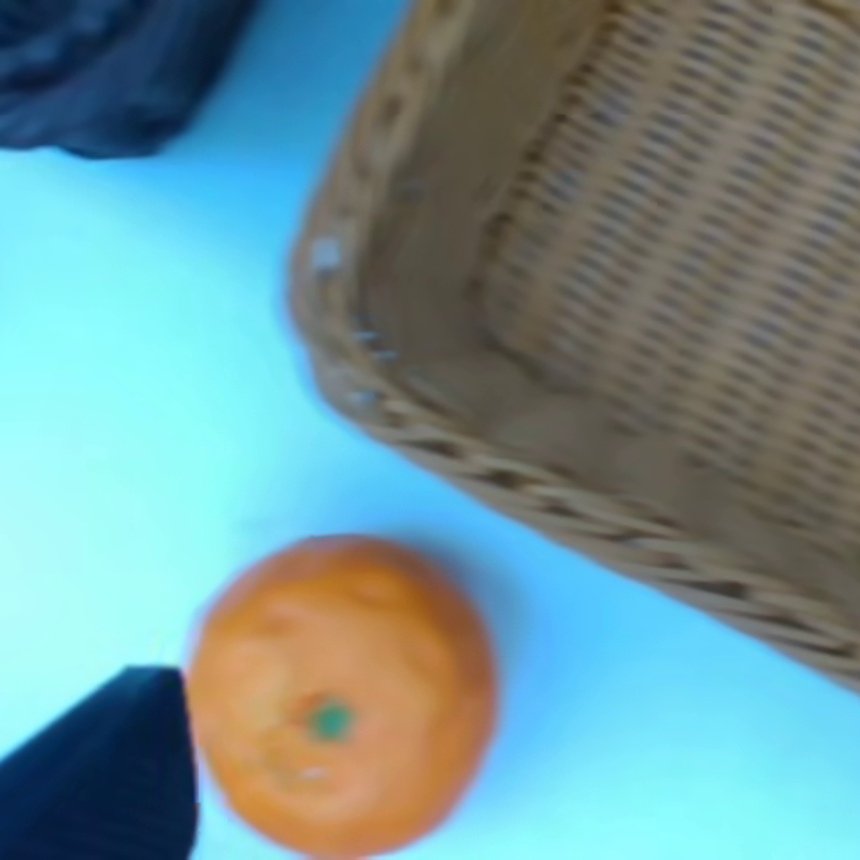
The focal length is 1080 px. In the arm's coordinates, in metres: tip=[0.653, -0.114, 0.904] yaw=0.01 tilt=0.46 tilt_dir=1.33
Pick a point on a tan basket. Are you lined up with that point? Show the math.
Tan basket: at (724, 285)
Going straight down, the gripper lands at: (480, 588)
Gap right in the image ~ 0.064 m
Gap up in the image ~ 0.078 m
Image right, in the arm's axes = (cos(yaw), sin(yaw)) = (cos(0.01), sin(0.01)) = (1.000, 0.010)
Image up, in the arm's axes = (-sin(yaw), cos(yaw)) = (-0.010, 1.000)
Move = gap right * image right + gap up * image up = 0.064 * (1.000, 0.010) + 0.078 * (-0.010, 1.000) = (0.063, 0.079) m
Target = tip + move = (0.653, -0.114) + (0.063, 0.079) = (0.716, -0.035) m
Length of the move = sqrt(0.063**2 + 0.079**2) = 0.101 m
Lined up (within 0.02 m)? 0.101 >= 0.02, so no
